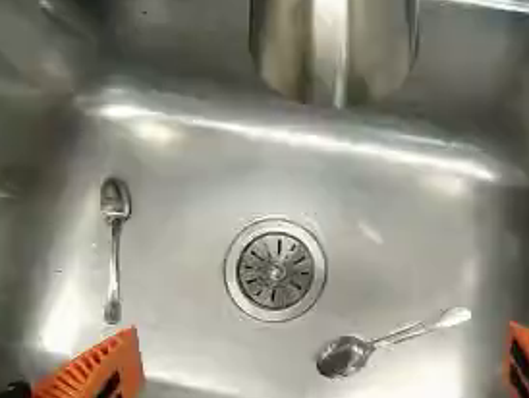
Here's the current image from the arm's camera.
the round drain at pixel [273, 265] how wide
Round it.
4 inches
